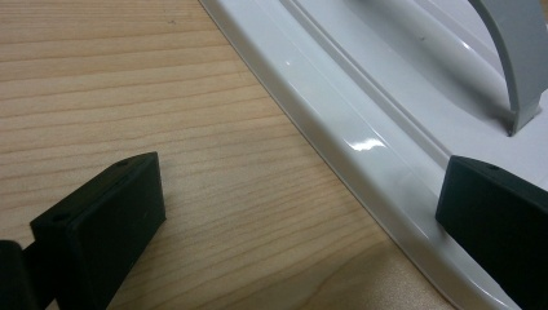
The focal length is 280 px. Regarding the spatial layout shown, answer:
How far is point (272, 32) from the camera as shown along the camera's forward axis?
0.466 feet

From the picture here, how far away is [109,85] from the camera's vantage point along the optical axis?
0.400 ft

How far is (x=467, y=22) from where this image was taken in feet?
0.577

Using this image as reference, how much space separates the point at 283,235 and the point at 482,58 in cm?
15.5

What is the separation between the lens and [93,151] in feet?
0.351

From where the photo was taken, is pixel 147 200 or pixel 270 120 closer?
pixel 147 200

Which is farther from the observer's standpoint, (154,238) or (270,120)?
(270,120)

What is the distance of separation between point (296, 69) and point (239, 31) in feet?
0.120

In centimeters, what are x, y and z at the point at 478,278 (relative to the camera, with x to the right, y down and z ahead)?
(5.9, 3.5, 8.0)

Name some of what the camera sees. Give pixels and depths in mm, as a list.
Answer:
- grey handle (516,58): 116 mm

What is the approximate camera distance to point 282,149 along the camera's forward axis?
4.73 inches

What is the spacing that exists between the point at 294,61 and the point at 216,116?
0.153ft

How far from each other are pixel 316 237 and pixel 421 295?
0.043m

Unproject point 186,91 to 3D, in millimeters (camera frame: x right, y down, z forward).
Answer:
(-39, -29, 126)

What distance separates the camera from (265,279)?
9.6 centimetres

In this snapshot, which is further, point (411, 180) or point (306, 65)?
point (306, 65)

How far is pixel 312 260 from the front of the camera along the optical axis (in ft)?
0.330

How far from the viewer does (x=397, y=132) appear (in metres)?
0.126
